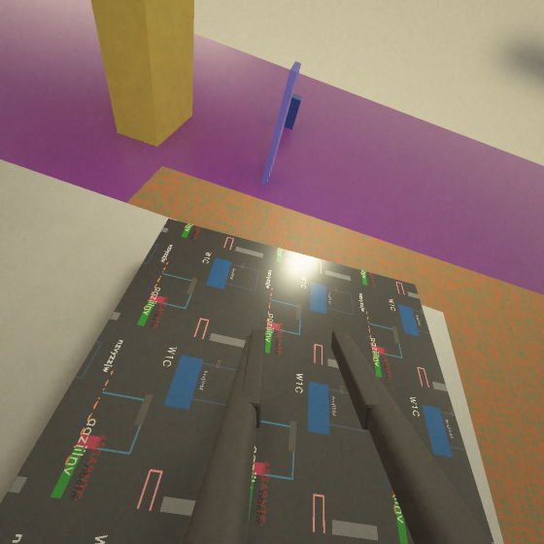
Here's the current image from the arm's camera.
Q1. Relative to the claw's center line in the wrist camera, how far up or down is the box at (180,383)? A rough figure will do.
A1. Just 4 cm down.

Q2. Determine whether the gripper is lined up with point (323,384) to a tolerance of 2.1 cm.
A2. no

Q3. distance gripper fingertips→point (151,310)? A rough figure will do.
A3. I estimate 9 cm.

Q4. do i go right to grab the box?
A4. no

